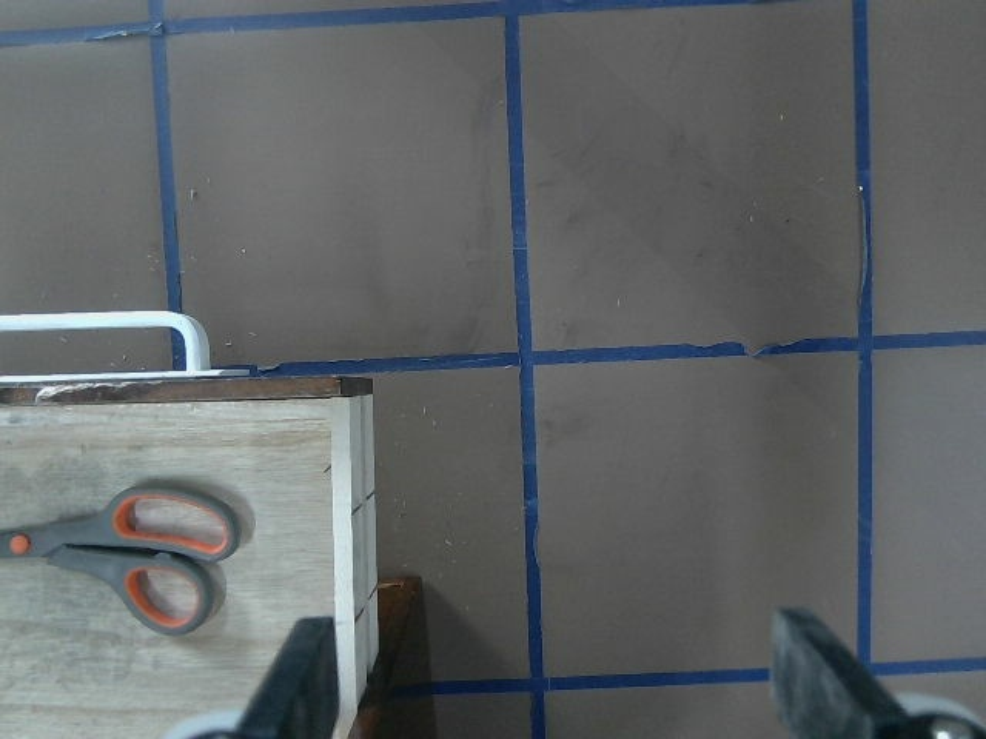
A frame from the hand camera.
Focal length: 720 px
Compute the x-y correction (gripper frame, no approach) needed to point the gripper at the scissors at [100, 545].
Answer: Left: 22.9 centimeters and down: 6.0 centimeters
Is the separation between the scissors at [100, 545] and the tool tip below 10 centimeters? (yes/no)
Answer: No
